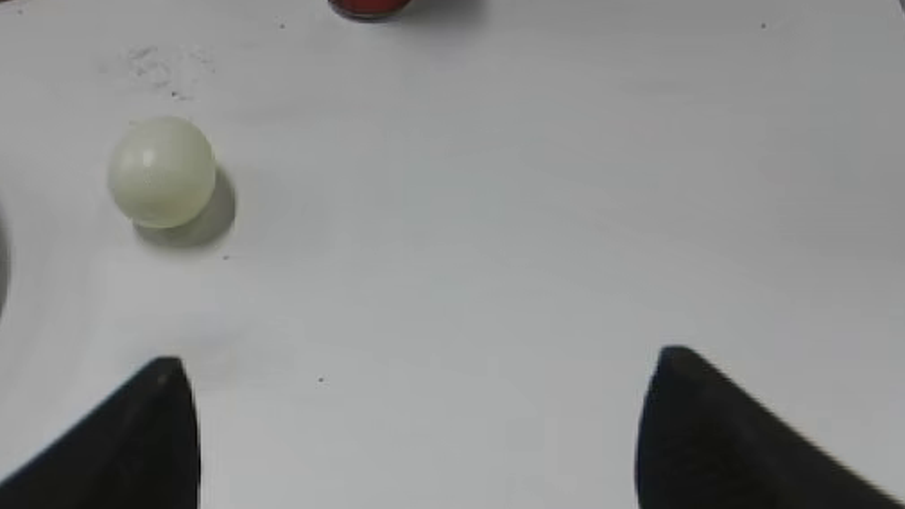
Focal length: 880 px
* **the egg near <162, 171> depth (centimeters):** 38.7
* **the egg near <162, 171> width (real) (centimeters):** 4.6
